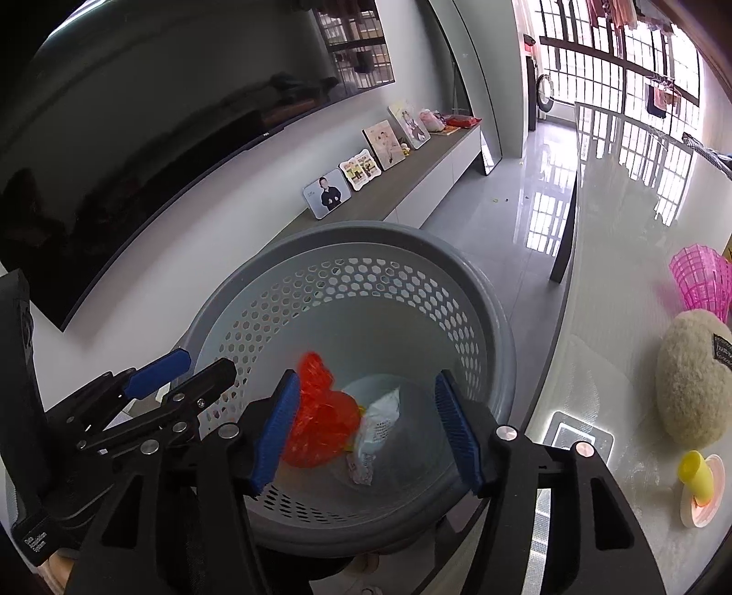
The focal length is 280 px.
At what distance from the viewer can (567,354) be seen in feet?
0.379

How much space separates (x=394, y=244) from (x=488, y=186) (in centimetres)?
162.8

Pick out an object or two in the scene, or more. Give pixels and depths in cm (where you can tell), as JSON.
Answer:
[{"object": "grey perforated basket", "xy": [348, 243], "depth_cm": 26.3}, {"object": "pink mesh cup", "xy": [700, 279]}, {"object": "cream plush", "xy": [696, 380]}, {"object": "red plastic bag", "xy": [320, 426]}, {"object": "white table", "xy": [618, 321]}]

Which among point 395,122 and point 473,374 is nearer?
point 473,374

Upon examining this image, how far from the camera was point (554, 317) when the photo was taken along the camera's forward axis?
2.936 feet

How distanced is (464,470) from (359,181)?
1.028 m

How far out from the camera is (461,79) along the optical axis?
3.778 feet

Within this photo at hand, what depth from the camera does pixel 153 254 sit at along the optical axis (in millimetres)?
574

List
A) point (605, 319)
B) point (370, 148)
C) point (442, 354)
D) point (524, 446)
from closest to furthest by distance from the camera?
point (524, 446), point (605, 319), point (442, 354), point (370, 148)

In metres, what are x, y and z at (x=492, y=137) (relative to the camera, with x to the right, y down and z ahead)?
(0.906, -1.259, 1.598)

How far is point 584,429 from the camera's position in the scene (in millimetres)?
91

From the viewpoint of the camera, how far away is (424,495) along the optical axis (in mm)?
113

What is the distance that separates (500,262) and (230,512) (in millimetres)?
1258

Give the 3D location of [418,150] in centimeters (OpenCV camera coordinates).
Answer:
(23.2, -73.5, 111.4)

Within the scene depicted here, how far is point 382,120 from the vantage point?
1.070 metres

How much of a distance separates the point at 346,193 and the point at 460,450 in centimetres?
96.9

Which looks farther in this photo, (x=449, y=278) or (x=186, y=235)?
(x=186, y=235)

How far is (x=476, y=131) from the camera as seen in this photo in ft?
4.211
